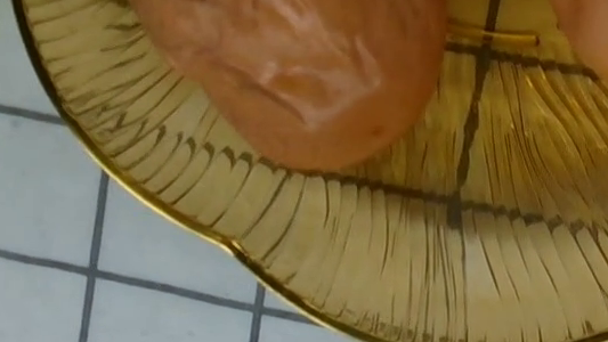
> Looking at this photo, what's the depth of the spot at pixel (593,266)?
9.9 inches
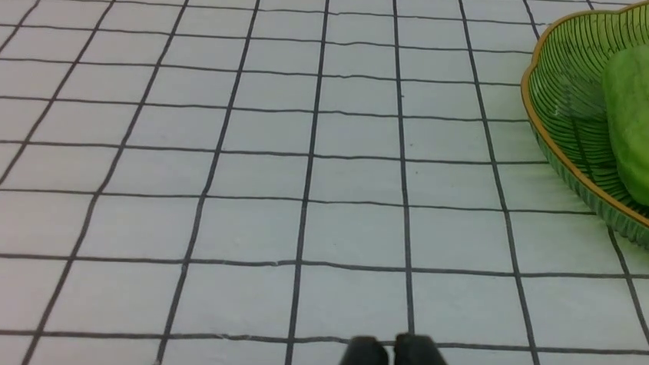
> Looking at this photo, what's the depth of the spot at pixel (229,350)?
10.3 inches
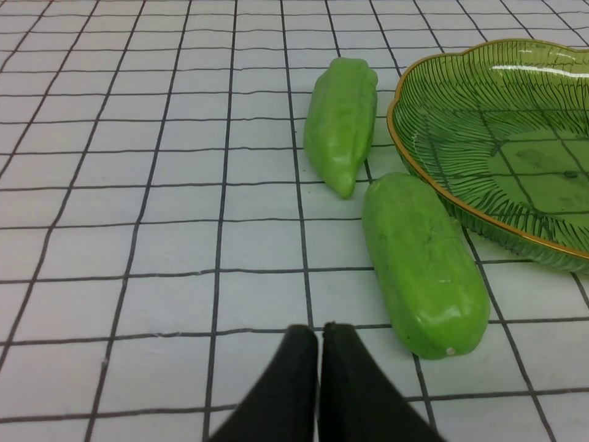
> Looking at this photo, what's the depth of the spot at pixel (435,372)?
10.0 inches
